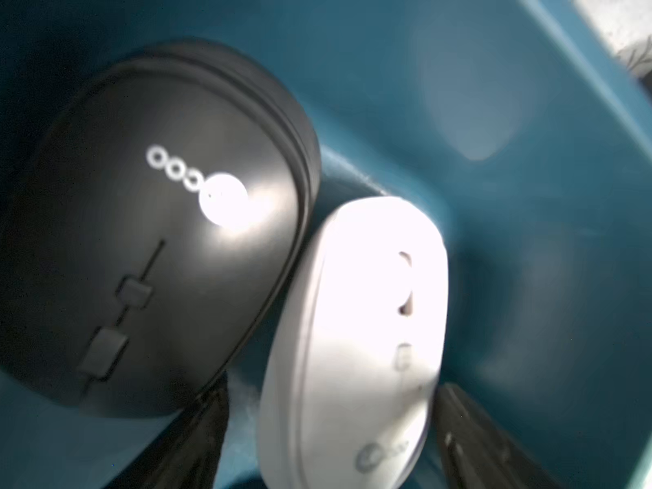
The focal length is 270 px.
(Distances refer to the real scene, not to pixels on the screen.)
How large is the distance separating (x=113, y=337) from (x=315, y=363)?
5.1cm

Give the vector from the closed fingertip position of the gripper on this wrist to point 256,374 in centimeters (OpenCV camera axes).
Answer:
(-2.7, -0.4, 1.0)

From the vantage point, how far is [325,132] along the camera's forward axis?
92 millimetres

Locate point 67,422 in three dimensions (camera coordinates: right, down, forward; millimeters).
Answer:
(-89, 57, 94)

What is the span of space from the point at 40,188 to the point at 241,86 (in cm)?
5.2

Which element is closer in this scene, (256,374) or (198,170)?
(198,170)

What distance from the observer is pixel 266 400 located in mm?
80

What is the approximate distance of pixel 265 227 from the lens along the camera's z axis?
7.2cm

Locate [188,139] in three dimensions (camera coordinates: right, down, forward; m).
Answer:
(-0.033, -0.023, 0.065)

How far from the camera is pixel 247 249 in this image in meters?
0.072

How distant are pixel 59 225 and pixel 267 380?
64 millimetres

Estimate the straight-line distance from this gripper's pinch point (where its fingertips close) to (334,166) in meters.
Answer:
0.077

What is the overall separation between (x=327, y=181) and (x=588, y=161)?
7.0cm

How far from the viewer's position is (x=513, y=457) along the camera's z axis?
2.43 inches

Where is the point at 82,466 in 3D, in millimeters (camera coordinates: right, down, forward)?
(-86, 74, 96)

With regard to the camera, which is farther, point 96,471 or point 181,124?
point 96,471

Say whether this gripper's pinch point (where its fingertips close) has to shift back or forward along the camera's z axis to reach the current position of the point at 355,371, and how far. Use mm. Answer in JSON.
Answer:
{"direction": "back", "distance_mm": 19}

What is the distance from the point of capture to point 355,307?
0.249 feet

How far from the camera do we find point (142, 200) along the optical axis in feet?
0.213

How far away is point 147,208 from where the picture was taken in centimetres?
6.5

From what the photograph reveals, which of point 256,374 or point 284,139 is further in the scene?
point 256,374

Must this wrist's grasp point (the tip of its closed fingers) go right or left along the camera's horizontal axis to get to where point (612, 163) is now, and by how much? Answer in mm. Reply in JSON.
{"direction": "right", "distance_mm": 61}

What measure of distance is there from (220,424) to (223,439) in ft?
0.035

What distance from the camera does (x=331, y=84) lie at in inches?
3.02

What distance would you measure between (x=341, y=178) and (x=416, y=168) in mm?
26
